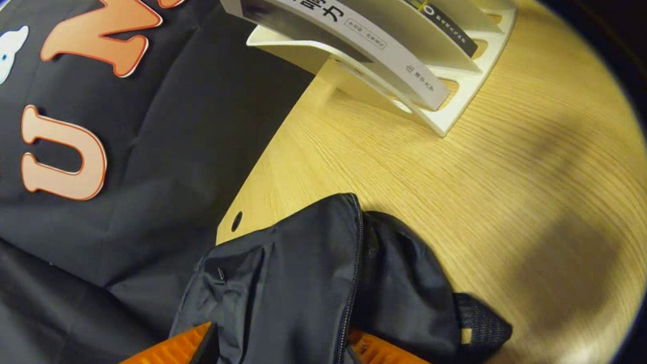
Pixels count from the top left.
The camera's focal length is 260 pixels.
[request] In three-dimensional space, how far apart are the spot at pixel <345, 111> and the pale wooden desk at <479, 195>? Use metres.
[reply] 0.28
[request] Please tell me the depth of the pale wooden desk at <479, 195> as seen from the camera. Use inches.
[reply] 7
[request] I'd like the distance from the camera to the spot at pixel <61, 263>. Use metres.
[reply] 0.56
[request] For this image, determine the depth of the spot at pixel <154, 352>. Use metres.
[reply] 0.07
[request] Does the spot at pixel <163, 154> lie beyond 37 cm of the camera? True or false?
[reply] true
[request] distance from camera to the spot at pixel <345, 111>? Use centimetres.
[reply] 41
